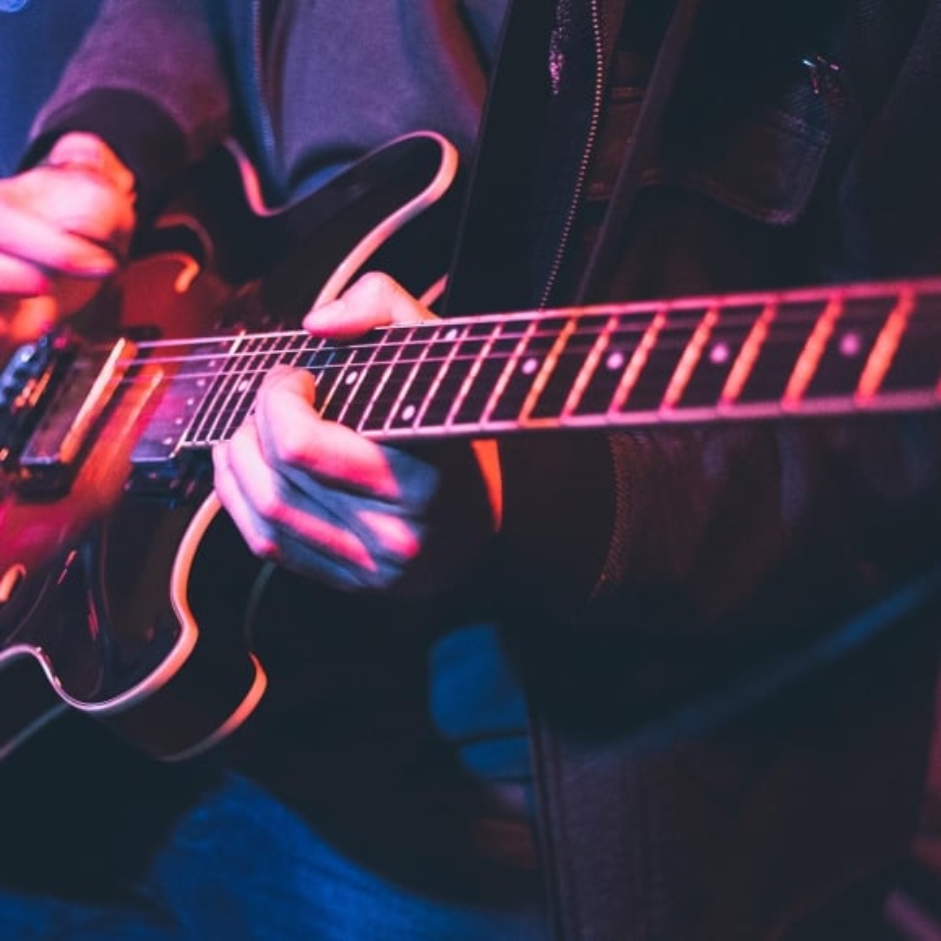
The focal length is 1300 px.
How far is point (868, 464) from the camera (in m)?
0.532
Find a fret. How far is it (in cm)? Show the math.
Pixel: (213, 393)
Opposite edges: (195, 446), (240, 335)
Apparent span = √((240 − 195)² + (446 − 335)²) = 120 px
Physical span ≈ 5.4 cm
Depth = focal length × physical span / apparent span = 1300 × 5.4 / 120 = 58.5 cm
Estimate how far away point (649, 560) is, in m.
0.507
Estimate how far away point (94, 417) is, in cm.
63.5
